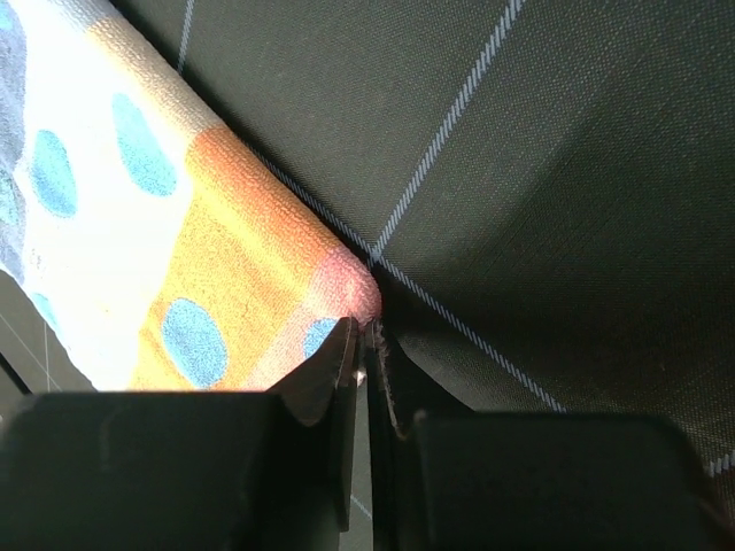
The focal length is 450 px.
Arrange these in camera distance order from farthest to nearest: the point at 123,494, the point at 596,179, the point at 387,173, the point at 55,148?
the point at 55,148 > the point at 387,173 > the point at 596,179 > the point at 123,494

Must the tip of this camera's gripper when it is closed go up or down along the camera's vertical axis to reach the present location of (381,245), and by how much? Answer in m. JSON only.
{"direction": "up", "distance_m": 0.028}

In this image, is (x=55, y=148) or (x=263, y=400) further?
(x=55, y=148)

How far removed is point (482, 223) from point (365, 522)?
0.496 feet

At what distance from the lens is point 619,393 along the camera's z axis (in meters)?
0.118

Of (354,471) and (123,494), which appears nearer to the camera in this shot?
(123,494)

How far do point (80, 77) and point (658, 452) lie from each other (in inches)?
9.17

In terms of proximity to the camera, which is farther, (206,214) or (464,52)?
(206,214)

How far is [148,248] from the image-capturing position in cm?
20.9

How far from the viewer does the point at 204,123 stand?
16.1 cm

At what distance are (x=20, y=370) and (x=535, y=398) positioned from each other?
0.512m

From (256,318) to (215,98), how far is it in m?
0.085

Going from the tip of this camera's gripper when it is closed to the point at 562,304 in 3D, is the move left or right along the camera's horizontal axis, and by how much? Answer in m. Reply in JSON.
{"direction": "right", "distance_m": 0.054}

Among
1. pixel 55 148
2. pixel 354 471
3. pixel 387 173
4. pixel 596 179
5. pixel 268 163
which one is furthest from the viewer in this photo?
pixel 55 148

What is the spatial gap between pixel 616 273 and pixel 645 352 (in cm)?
2.2

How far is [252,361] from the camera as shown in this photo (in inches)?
7.56

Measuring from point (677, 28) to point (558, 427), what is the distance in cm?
9.4

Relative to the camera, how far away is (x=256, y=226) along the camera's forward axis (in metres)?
0.155

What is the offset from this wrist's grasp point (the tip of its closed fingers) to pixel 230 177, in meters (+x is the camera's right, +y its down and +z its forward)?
(-0.046, -0.052, 0.007)

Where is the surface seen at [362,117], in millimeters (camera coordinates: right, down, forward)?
(-2, -47, 134)

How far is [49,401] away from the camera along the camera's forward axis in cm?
3.4

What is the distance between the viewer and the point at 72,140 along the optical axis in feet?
0.703

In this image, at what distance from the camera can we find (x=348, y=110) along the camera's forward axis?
136 millimetres

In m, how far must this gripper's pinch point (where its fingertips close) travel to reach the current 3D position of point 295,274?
0.029

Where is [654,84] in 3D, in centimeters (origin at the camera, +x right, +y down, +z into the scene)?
(5.9, -4.0, 9.3)

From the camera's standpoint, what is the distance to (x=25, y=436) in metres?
0.032

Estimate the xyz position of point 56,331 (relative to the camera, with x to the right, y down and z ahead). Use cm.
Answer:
(-22.7, 4.1, 32.3)
